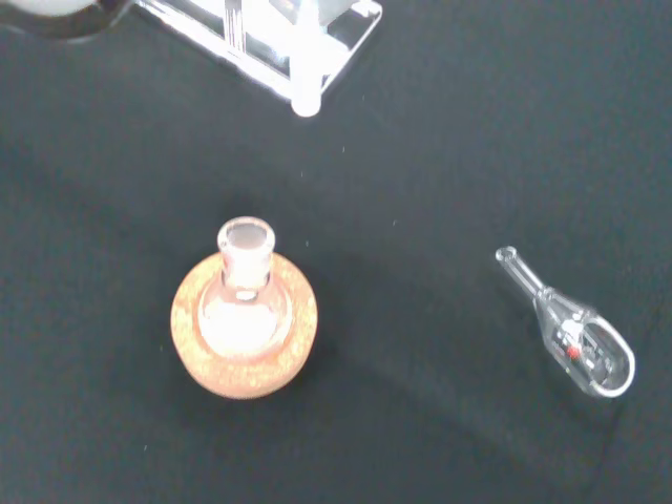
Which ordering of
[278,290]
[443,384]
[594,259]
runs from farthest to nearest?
[594,259], [443,384], [278,290]

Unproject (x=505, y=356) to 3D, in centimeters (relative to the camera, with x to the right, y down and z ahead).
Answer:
(9.9, 6.2, 38.3)

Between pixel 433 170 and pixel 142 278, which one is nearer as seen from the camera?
pixel 142 278

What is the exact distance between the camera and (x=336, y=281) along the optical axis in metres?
0.388

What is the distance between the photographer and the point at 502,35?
1.561ft

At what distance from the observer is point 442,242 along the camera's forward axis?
40.7 centimetres

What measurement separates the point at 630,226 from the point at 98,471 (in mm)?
355

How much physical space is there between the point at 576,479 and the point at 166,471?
0.224m

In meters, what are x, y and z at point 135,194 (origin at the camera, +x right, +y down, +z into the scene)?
(-0.124, -0.036, 0.394)

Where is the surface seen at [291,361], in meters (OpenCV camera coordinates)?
(-0.025, 0.058, 0.341)

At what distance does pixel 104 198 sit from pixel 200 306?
0.103 metres

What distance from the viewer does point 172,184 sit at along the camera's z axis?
1.311ft

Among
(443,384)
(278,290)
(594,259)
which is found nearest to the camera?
(278,290)

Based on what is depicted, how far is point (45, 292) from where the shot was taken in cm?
36.5

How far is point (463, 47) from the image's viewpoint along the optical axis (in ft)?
1.532

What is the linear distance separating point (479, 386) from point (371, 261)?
98 mm

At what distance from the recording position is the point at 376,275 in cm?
39.3

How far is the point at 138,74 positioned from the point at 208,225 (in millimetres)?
119

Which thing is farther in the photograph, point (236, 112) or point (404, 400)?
point (236, 112)

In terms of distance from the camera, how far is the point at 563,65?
471 millimetres

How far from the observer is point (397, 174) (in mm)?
421

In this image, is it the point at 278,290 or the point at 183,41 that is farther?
the point at 183,41

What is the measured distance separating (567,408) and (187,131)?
28.8 centimetres
